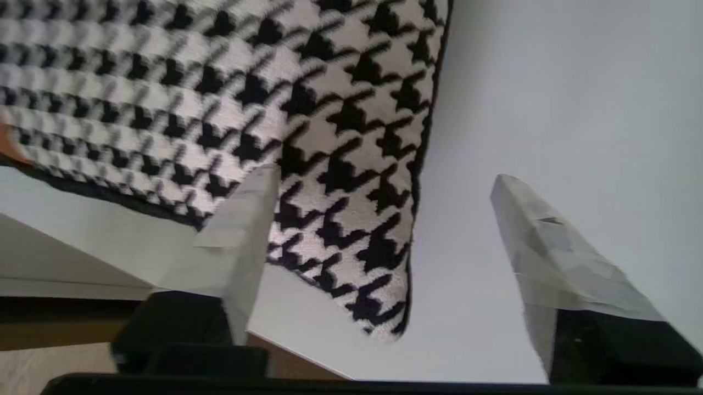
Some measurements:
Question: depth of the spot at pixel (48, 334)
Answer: 0.597 m

